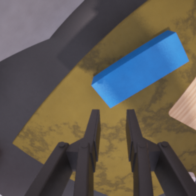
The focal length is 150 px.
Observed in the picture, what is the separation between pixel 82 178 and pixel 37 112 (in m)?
0.240

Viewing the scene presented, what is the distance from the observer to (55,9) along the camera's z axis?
57.0 cm

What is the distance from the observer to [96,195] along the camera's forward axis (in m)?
2.072

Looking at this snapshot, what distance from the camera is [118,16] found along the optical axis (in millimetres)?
860

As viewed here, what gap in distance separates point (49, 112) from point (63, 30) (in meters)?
0.819

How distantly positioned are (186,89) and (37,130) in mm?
313

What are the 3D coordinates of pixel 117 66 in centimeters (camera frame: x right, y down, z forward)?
(2.6, -4.4, 20.3)

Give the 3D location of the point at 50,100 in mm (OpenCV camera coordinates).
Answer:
(-87, 5, 267)

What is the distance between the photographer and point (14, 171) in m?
1.918

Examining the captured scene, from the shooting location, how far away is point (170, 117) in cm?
26.9

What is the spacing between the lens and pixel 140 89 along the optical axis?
0.209 m

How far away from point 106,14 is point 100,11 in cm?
4.5

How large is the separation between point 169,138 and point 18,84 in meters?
1.216

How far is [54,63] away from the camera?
3.453 ft

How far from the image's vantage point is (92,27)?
909 millimetres

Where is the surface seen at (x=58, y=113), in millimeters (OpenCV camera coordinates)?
(-76, 29, 280)

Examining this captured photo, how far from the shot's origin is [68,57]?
1.024m
